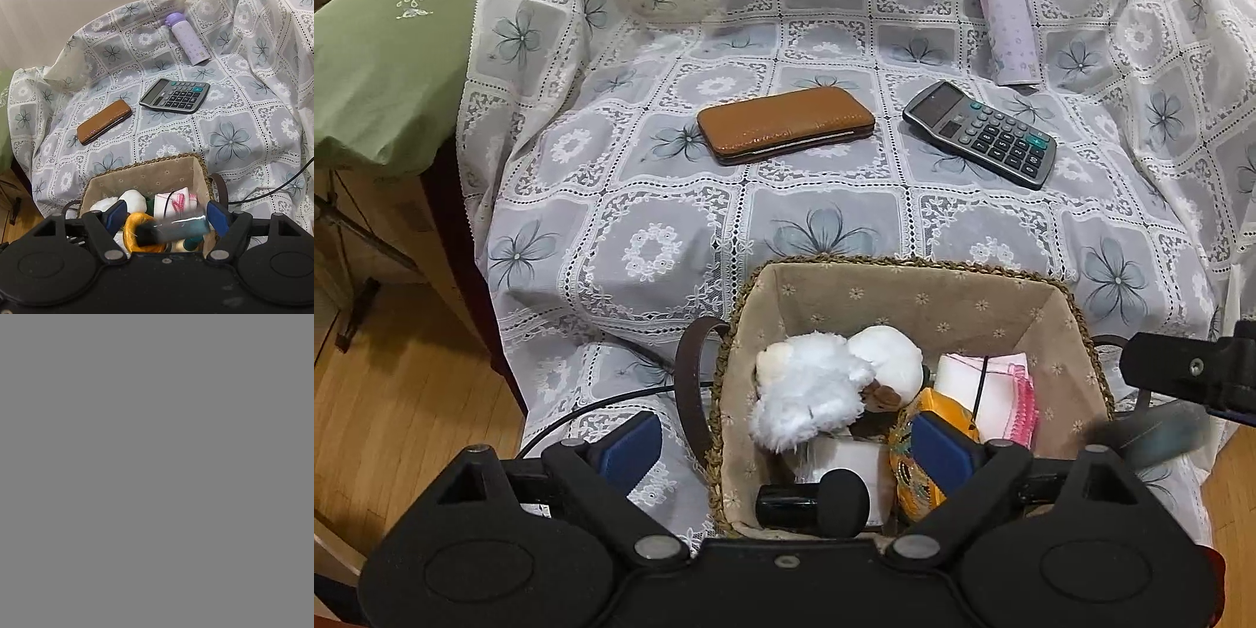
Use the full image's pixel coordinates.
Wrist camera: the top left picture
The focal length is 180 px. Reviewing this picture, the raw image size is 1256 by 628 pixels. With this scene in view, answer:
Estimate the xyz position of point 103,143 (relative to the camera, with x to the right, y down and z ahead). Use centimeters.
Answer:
(-12.1, -3.0, 40.0)

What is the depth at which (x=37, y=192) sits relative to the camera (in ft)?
1.339

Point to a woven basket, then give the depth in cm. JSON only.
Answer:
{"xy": [144, 165], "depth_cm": 32.9}

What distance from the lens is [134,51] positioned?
1.697ft

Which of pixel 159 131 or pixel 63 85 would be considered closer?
pixel 159 131

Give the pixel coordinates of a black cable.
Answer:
[308, 164]

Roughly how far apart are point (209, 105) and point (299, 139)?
19.4 cm

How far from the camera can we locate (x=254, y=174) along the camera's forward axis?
291 mm

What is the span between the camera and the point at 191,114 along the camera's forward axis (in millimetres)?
360

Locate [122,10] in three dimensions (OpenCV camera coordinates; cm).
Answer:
(-11.8, -47.3, 43.9)

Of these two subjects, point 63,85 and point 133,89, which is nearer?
point 133,89

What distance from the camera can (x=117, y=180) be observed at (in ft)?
1.147

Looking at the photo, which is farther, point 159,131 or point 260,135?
point 159,131

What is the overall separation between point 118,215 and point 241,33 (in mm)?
523

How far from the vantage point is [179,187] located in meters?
0.348

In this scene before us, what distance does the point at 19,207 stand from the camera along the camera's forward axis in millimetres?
1350

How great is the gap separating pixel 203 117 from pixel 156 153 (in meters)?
0.114

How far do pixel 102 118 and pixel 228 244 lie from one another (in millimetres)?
437

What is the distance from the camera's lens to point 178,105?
1.248 ft
